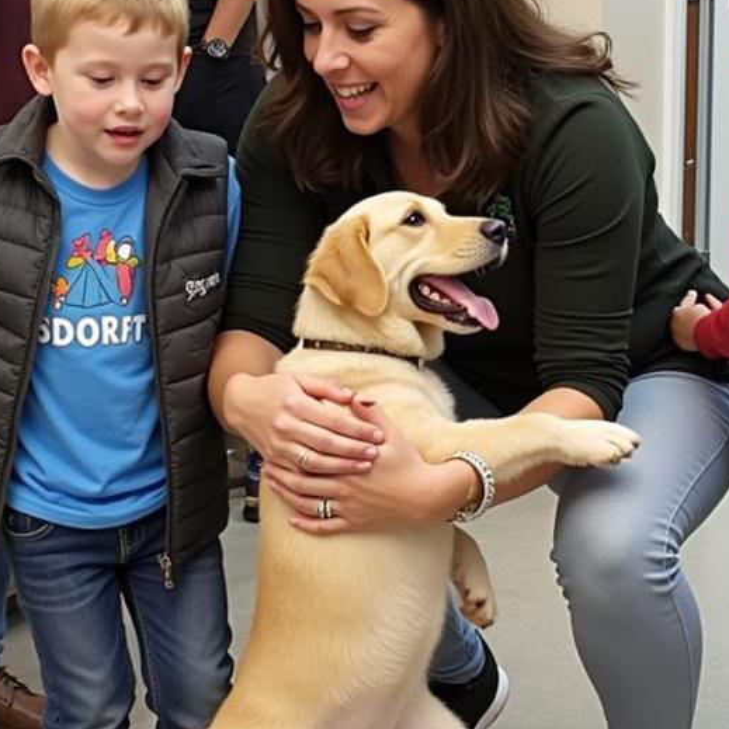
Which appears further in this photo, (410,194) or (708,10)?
(708,10)

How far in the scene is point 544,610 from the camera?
9.16 ft

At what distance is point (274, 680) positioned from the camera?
1686 mm

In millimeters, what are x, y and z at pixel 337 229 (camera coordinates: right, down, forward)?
(-28, -143, 1728)

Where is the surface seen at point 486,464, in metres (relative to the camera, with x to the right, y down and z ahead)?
(0.12, 0.10, 1.68)

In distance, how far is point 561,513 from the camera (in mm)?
1885

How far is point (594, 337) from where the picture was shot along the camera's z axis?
6.02ft

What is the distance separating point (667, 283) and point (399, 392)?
1.56 feet

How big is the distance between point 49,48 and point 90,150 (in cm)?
12

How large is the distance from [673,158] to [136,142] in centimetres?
240

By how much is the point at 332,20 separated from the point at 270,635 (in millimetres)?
657

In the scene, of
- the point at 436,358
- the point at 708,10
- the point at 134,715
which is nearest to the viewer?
the point at 436,358

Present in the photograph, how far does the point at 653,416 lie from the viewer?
194 centimetres

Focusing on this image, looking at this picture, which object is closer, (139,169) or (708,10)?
(139,169)

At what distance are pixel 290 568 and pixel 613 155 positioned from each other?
23.1 inches

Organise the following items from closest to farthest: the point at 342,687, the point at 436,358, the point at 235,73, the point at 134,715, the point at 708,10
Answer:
the point at 342,687 < the point at 436,358 < the point at 134,715 < the point at 235,73 < the point at 708,10

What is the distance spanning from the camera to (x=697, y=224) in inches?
213

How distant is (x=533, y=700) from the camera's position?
8.09 feet

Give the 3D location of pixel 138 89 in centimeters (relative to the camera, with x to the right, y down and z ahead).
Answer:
(-24, -30, 175)

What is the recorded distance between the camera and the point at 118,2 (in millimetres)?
1720

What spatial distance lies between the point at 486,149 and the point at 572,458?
1.19 feet

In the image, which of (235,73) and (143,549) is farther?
(235,73)

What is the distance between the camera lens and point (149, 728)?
2417mm
